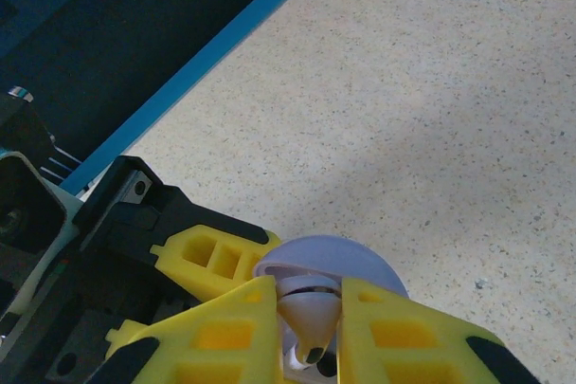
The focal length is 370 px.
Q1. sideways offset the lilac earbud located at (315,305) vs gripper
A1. 1 mm right.

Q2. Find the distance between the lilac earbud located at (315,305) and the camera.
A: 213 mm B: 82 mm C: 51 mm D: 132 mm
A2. B: 82 mm

